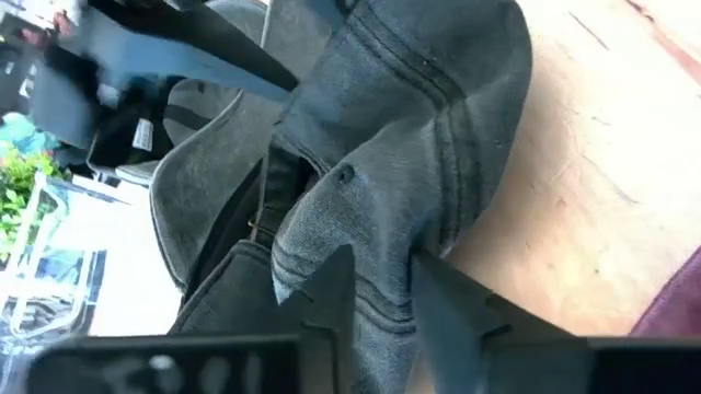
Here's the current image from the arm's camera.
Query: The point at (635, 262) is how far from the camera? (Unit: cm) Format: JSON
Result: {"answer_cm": 8.6}
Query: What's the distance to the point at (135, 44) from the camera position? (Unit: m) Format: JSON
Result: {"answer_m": 0.135}
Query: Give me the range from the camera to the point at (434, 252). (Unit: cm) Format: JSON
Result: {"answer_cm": 11.3}
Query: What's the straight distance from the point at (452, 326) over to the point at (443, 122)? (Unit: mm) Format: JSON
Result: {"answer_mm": 67}
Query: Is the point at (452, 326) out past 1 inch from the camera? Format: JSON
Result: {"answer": true}
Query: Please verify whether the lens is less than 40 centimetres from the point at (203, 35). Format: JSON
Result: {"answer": true}
